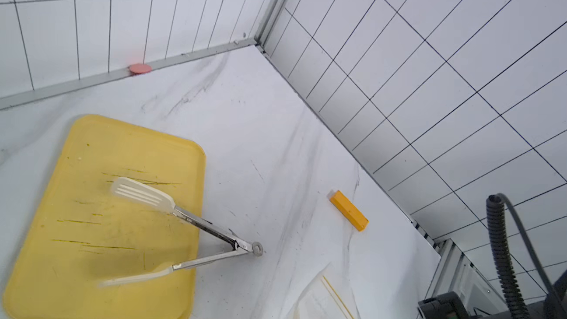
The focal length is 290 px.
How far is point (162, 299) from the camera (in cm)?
40.7
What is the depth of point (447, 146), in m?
0.627
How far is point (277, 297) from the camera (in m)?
0.476
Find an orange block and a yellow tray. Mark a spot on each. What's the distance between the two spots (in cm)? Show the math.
Orange block: at (339, 199), depth: about 61.7 cm
Yellow tray: at (96, 238), depth: about 40.8 cm
Gap across the image: about 40.6 cm
Depth gap = 61.7 - 40.8 = 20.9 cm
Straight-line distance = sqrt(gap across the image^2 + depth gap^2) = sqrt(40.6^2 + 20.9^2) = 45.7 cm
